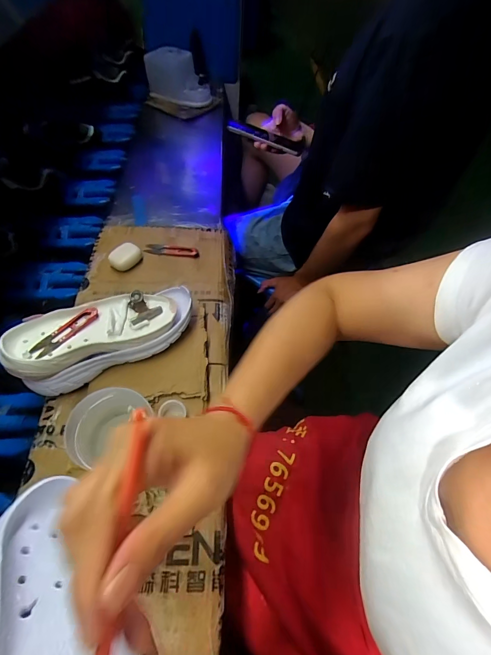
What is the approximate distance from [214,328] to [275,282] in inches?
15.30

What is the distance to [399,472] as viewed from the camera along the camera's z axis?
0.842 ft

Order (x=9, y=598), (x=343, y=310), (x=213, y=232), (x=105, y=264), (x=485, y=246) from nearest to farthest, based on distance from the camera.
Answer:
(x=9, y=598)
(x=485, y=246)
(x=343, y=310)
(x=105, y=264)
(x=213, y=232)

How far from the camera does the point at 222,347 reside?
540 mm

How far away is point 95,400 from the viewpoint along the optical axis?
0.387 metres

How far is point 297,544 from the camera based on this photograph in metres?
0.416

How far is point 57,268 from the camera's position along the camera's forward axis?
0.664 metres

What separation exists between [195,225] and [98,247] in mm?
196

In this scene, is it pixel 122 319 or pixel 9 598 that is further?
pixel 122 319

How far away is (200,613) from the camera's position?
353 mm

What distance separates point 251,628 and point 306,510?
6.38 inches

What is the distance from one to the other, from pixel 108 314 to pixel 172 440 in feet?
1.180

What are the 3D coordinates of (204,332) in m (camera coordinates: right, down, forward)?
(-0.065, 0.007, 0.527)

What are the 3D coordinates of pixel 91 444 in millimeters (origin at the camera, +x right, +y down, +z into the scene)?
(-178, 135, 388)

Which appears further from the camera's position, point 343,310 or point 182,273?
point 182,273

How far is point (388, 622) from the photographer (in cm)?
21.8

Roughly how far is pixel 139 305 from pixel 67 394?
15.9cm

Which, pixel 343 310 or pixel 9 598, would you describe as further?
pixel 343 310

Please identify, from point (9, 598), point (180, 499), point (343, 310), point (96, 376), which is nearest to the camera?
point (180, 499)

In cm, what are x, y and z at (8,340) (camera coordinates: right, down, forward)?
(-30.8, 1.7, 43.5)

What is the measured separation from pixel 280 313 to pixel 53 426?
34.6 centimetres

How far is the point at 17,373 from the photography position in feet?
1.374

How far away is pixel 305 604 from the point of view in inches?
14.82
